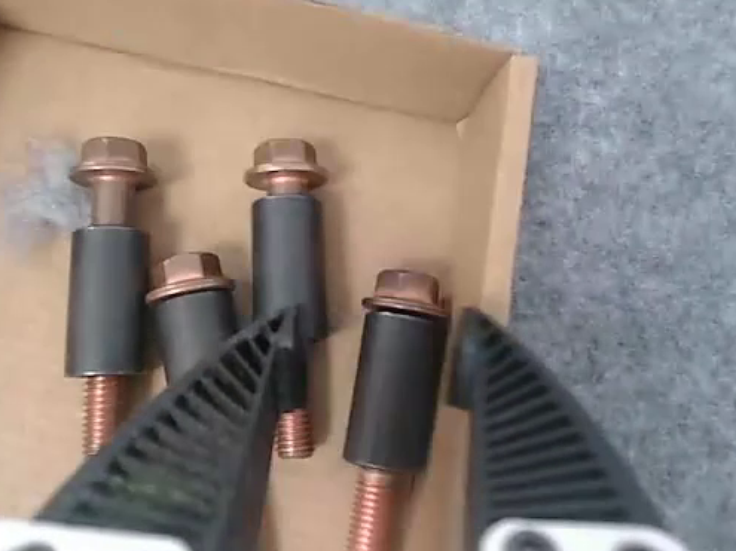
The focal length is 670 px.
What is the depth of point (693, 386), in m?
0.202
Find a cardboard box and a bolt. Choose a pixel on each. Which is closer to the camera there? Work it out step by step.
Cardboard box: pixel (23, 37), depth ≈ 21.7 cm
Bolt: pixel (287, 168), depth ≈ 18.7 cm
Depths: 18.7 < 21.7
Closer to the camera: bolt
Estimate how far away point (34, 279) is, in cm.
19.1
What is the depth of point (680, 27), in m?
0.240
